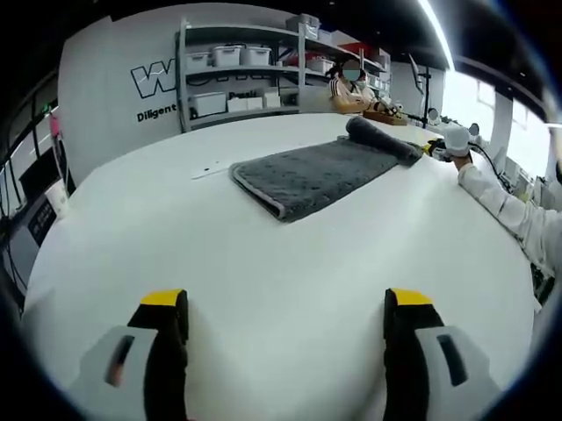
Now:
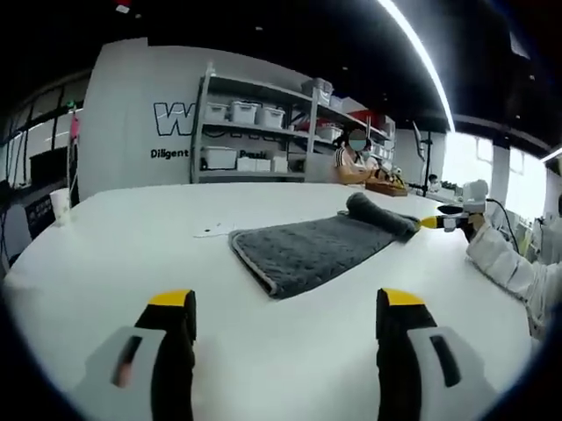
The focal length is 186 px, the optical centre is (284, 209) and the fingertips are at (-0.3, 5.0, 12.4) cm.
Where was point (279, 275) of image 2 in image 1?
[286, 197]
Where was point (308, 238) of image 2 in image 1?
[311, 161]
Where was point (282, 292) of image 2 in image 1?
[291, 214]
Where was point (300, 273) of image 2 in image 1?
[307, 193]
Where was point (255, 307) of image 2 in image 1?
[264, 233]
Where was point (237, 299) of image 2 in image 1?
[245, 228]
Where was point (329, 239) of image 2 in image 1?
[333, 161]
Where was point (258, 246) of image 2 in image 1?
[261, 173]
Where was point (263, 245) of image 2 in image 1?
[266, 171]
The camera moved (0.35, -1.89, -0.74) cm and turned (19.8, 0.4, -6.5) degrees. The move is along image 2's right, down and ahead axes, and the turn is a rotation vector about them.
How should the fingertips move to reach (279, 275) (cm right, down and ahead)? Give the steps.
Same point in image 1: (286, 197)
Lens distortion: too large to triangulate
Depth by eye ≈ 20.5 cm
Right of the camera ≈ -0.6 cm
Down from the camera ≈ 7.6 cm
Offset = (right, down, depth) - fingertips = (-0.6, 7.6, 20.5) - (-0.3, 5.0, 12.4) = (-0.3, 2.6, 8.1) cm
If I closed now, would that point be between the fingertips? no
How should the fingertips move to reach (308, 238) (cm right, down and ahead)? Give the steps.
Same point in image 1: (311, 161)
Lens distortion: small
Without the rotation = (311, 161) rotated by (-19.8, -0.4, 6.5) degrees = (311, 229)
Disparity in y = 229 - 238 = -9 px, too small to triangulate
Depth by eye ≈ 32.0 cm
Right of the camera = (x - centre x) × depth / focal length = (308 - 284) × 32.0 / 186 = 4.1 cm
Down from the camera = (y - centre y) × depth / focal length = (238 - 209) × 32.0 / 186 = 5.0 cm
Offset = (right, down, depth) - fingertips = (4.1, 5.0, 32.0) - (-0.3, 5.0, 12.4) = (4.4, 0.0, 19.6) cm
If I closed now, would that point be between the fingertips? no
